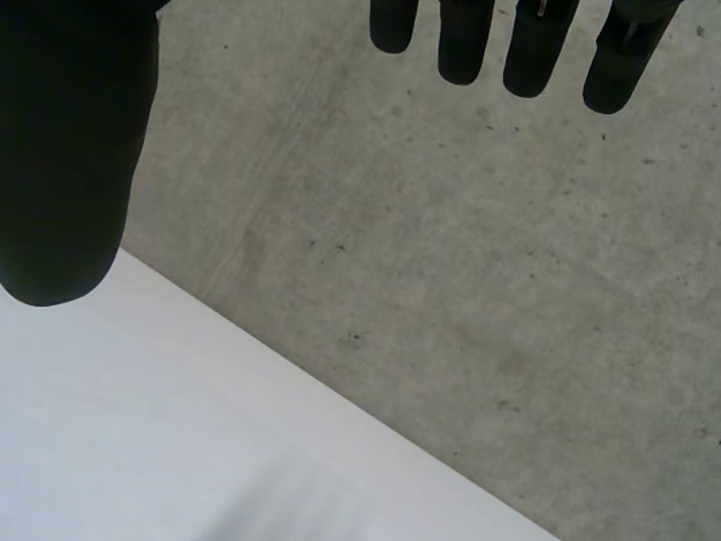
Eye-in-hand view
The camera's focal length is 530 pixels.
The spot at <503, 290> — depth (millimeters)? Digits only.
651

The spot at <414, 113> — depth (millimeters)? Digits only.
655

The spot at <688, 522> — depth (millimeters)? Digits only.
629

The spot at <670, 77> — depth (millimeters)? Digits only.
589

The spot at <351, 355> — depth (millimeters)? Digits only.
702

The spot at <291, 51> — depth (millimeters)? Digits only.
682

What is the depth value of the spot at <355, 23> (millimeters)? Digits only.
661

